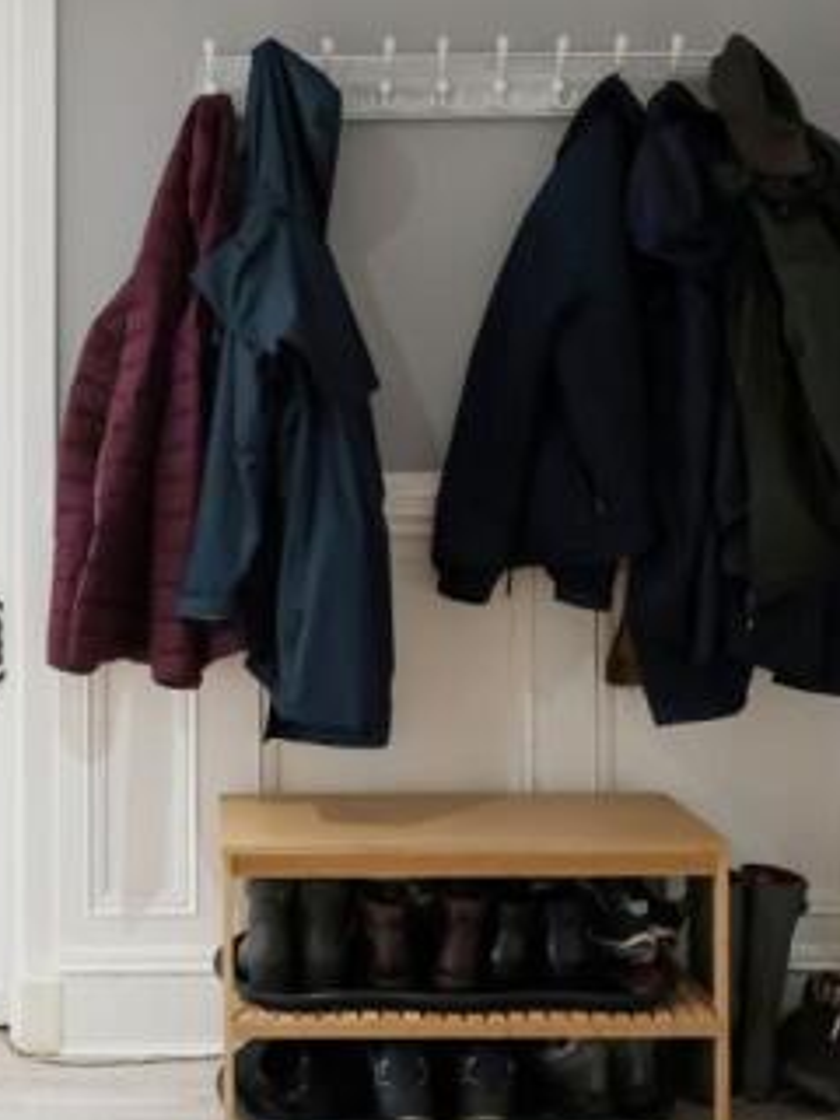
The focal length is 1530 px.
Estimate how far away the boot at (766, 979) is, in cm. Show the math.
Edge pixels: (769, 864), (769, 1096)
Actual size ~ 41.7 cm
Size in the image = 1096 - 864 = 232 px
Depth = focal length * actual size / size in the image = 1530 * 41.7 / 232 = 275.0 cm
